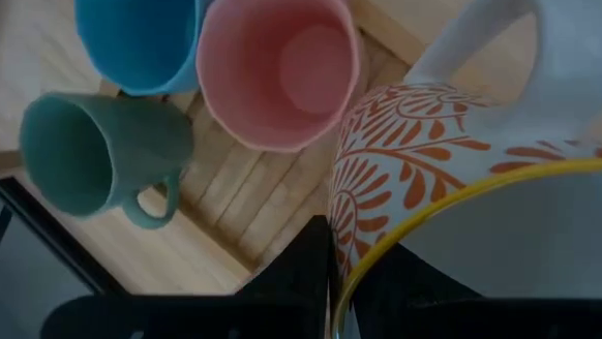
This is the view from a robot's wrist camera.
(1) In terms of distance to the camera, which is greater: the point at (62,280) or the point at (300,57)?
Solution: the point at (62,280)
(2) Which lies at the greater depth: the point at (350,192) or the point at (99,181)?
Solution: the point at (99,181)
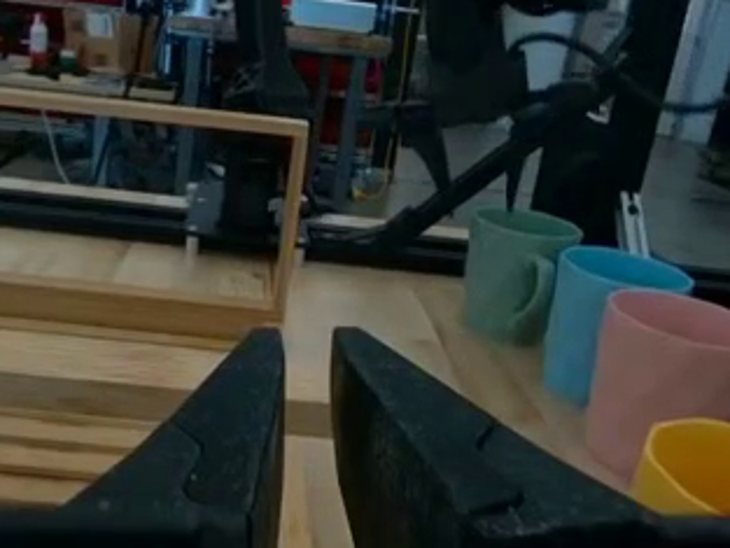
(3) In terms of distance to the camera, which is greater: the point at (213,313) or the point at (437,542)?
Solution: the point at (213,313)
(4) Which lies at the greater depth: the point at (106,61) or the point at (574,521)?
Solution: the point at (106,61)
